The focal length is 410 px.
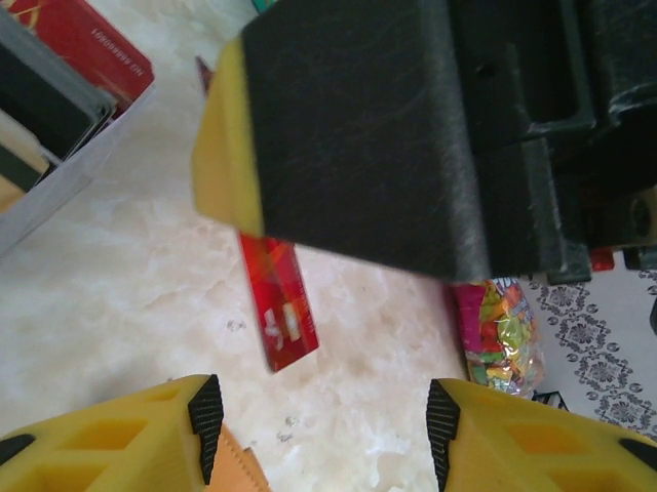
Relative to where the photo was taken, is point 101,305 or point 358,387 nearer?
point 101,305

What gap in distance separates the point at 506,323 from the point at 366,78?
0.401 metres

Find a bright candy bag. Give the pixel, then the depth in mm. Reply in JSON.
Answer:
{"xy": [498, 323], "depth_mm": 407}

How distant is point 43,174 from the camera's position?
0.537 ft

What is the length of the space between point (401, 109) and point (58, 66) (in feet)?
0.584

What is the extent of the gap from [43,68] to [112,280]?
0.105 metres

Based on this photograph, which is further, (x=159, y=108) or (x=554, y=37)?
(x=159, y=108)

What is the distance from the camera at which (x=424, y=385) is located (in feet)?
1.248

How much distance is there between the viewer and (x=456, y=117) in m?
0.059

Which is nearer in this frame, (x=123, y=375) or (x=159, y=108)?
(x=123, y=375)

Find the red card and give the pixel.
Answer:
(279, 302)

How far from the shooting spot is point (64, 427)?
0.066 m

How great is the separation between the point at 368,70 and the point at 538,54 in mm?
27

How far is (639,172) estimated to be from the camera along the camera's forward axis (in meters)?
0.069

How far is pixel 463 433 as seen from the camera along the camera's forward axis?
72mm

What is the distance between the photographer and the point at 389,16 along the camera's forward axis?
6.1cm

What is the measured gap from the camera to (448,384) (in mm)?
84

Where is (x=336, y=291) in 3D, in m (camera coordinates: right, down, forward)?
(0.012, 0.036, 0.347)

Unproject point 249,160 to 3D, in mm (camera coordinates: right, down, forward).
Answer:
(-12, -15, 70)
